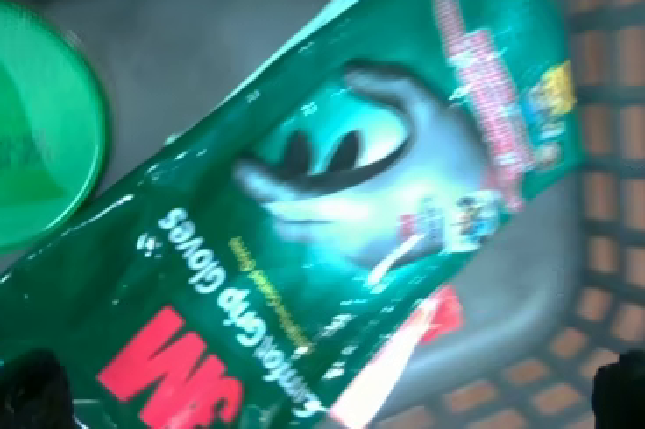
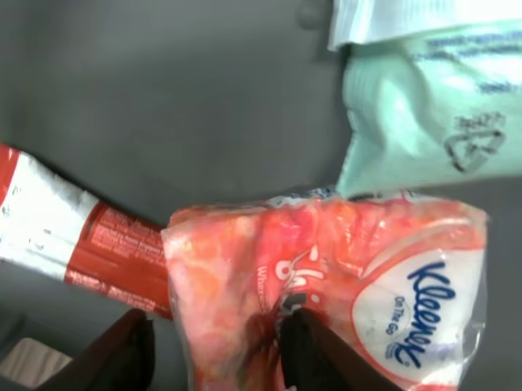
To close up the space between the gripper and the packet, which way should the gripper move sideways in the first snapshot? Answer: left
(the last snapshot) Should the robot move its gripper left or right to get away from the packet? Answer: left
